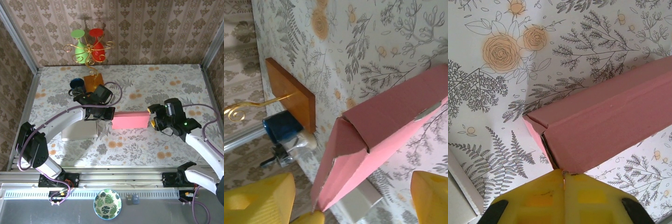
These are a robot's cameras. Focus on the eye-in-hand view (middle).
Relative to my fingers, the box at column 387, row 126 is on my right.
Measured in the wrist cam image, the box at column 387, row 126's vertical distance from the end effector's aim line is 15 millimeters up.
